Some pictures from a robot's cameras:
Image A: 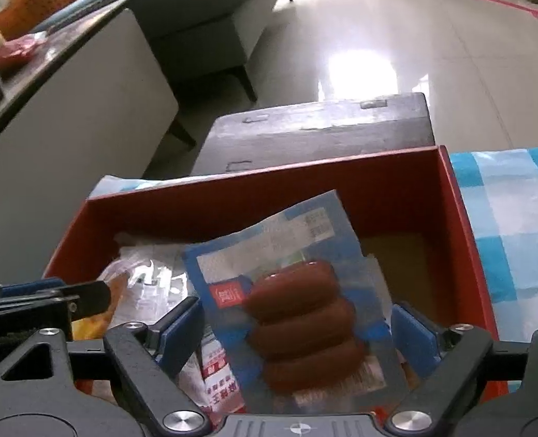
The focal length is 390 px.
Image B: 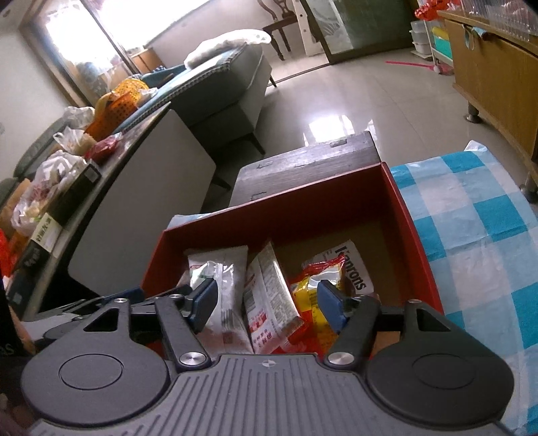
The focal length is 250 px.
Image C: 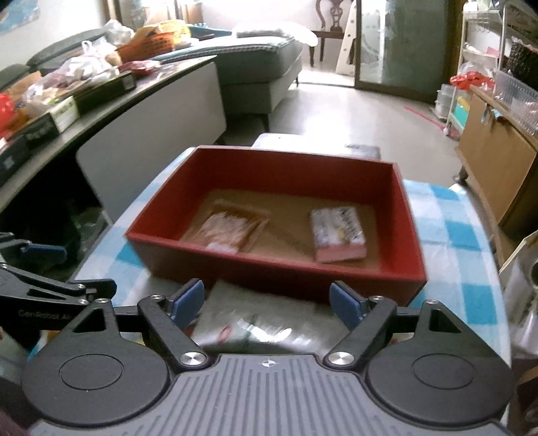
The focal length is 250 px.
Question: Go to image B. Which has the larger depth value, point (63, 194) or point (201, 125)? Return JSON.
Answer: {"value": "point (201, 125)"}

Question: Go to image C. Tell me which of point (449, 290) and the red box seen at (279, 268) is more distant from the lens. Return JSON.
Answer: {"value": "point (449, 290)"}

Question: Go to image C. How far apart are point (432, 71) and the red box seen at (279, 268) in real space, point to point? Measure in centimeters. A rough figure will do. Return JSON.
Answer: {"value_cm": 196}

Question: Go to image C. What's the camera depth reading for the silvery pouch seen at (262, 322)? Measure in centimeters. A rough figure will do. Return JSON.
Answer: {"value_cm": 19}

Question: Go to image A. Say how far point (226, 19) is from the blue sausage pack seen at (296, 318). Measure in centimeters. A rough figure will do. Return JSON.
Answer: {"value_cm": 82}

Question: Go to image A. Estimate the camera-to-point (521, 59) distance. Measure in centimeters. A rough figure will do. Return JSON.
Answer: {"value_cm": 80}

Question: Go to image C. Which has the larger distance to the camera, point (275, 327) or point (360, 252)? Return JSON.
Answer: {"value": "point (360, 252)"}

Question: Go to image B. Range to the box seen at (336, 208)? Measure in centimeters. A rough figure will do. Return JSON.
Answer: {"value_cm": 25}

